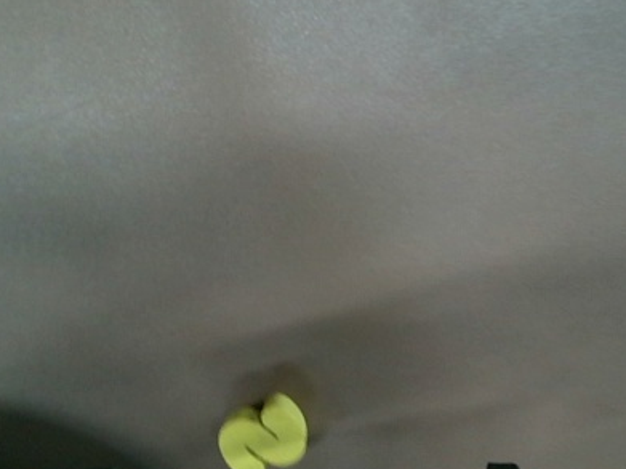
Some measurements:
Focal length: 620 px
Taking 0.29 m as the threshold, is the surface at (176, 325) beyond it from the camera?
No
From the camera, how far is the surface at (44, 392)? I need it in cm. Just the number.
18.2
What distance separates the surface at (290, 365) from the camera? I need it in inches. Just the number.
7.0
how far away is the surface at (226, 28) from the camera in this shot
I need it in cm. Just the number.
15.8
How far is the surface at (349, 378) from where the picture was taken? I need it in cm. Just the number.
17.9
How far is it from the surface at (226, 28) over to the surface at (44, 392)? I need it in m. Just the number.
0.115
